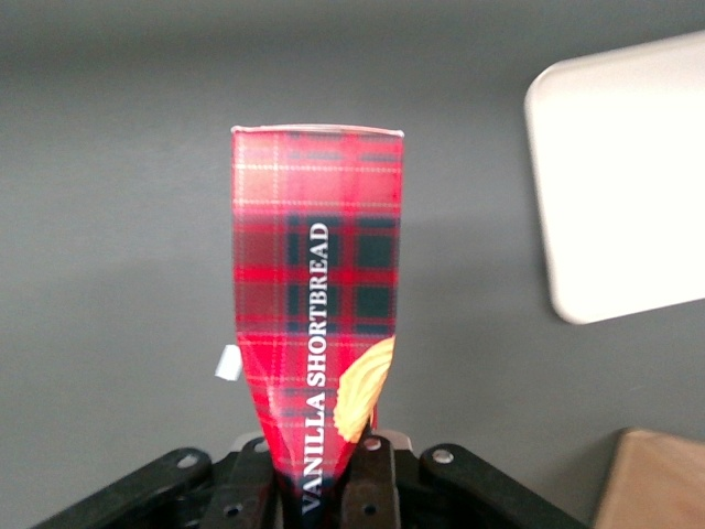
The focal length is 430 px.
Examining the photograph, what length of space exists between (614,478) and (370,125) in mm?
471

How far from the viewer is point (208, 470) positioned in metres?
0.11

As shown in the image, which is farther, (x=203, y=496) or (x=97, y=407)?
(x=97, y=407)

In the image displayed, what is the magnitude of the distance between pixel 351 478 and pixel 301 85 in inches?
15.50

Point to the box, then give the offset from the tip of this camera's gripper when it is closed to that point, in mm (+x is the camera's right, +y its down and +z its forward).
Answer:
(317, 299), offset (3, -45, -61)

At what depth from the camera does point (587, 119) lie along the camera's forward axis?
0.43 m

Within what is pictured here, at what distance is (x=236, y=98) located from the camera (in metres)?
0.41

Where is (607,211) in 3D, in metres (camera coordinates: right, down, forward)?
(0.262, -0.062, 0.442)

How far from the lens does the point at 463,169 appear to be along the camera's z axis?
1.417 feet

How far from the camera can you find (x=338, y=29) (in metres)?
0.41

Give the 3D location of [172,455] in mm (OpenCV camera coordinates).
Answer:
(-47, 48, 109)

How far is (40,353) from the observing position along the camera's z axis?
1.438ft

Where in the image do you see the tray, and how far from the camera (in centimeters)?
[622, 187], 43.9 centimeters

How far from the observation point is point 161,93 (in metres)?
0.41

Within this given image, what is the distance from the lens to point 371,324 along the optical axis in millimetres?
104

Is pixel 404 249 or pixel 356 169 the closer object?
pixel 356 169

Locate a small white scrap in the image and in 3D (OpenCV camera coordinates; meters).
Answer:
(228, 362), at (-0.134, 0.097, 0.449)

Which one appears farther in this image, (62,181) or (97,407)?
(97,407)

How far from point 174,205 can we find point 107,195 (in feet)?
0.22

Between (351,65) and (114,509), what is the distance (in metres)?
0.41
